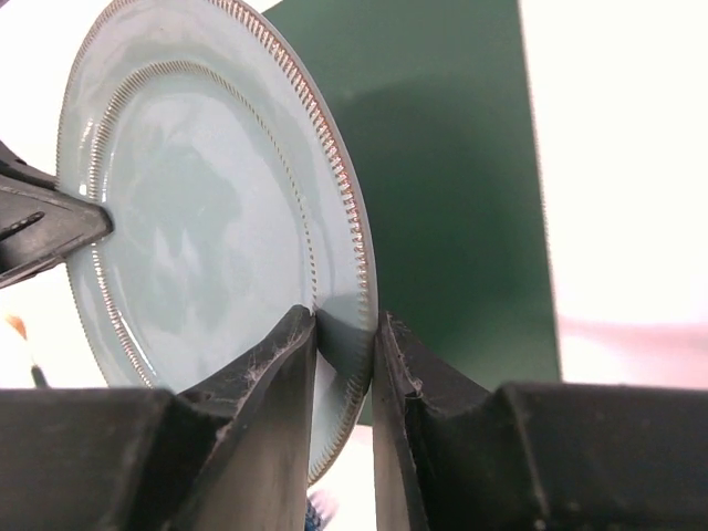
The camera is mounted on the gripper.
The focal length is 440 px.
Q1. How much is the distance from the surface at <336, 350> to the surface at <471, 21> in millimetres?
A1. 200 millimetres

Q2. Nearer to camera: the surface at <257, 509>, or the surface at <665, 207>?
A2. the surface at <257, 509>

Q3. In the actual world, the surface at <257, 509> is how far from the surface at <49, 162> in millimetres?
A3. 621 millimetres

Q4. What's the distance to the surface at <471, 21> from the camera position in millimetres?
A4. 235 millimetres

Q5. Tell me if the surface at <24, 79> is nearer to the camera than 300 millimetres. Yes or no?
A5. no

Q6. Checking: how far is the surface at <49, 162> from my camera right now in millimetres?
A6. 542 millimetres

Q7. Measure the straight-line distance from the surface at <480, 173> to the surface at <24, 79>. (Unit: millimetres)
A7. 653 millimetres

